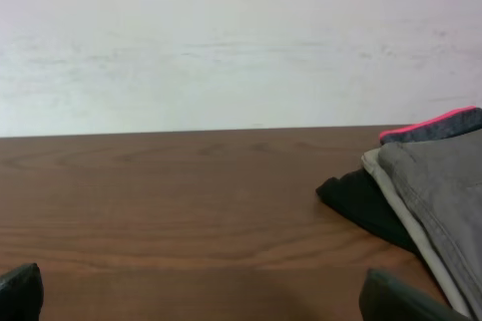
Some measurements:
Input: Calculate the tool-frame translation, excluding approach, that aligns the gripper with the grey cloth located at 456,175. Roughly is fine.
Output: right: 31 cm; down: 9 cm
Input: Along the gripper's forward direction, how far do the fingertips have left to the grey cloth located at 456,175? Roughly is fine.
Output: 29 cm
